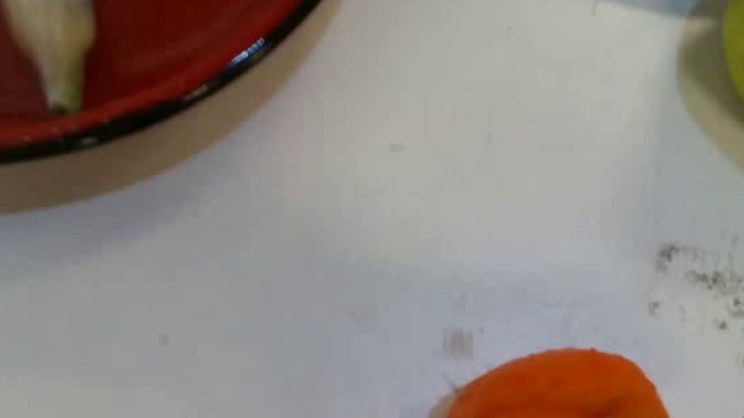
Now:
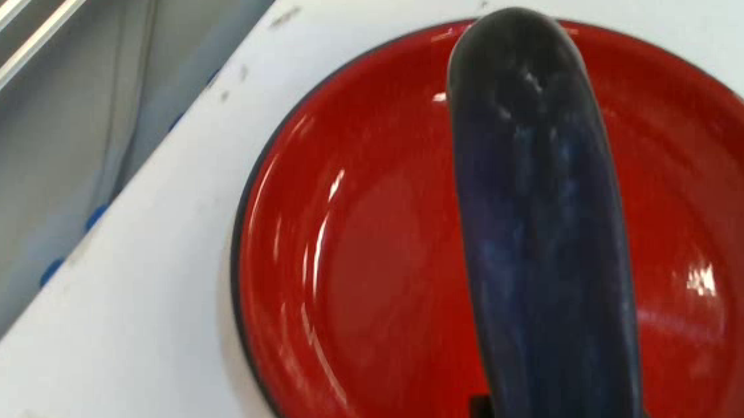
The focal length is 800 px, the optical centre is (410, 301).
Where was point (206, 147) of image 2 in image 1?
out of view
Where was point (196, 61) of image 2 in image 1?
out of view
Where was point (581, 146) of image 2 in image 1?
moved
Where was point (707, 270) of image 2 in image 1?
out of view
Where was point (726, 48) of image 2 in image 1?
out of view
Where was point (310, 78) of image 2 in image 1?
out of view
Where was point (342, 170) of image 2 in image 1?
out of view
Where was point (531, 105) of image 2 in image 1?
out of view
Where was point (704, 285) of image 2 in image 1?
out of view
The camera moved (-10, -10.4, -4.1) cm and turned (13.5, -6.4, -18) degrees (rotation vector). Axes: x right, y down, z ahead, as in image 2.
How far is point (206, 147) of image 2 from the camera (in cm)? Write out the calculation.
Same point in image 1: out of view, so can't triangulate
Depth by eye ≈ 36.9 cm
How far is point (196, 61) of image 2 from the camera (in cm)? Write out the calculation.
Same point in image 1: out of view, so can't triangulate
Depth by eye ≈ 74.9 cm
